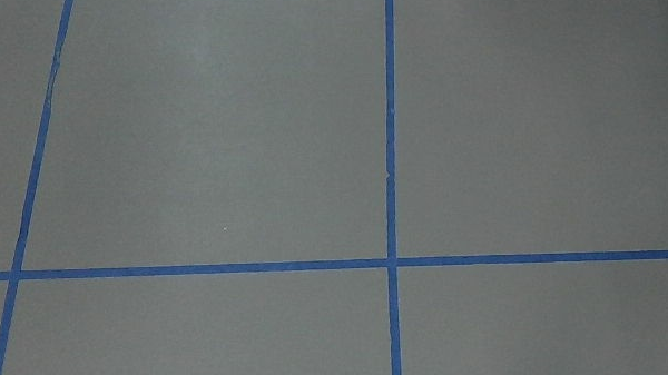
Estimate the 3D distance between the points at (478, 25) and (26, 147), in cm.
54.9
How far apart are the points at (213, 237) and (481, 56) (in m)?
0.384
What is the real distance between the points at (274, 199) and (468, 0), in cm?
35.4
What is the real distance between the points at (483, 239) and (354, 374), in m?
0.200
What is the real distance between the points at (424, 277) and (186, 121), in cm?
33.4
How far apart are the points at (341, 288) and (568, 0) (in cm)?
46.9
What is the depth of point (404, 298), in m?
0.817
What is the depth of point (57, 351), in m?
0.781
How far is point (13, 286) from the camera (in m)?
0.807
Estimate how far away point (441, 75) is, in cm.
93.1
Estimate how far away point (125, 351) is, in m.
0.784
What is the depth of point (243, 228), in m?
0.842
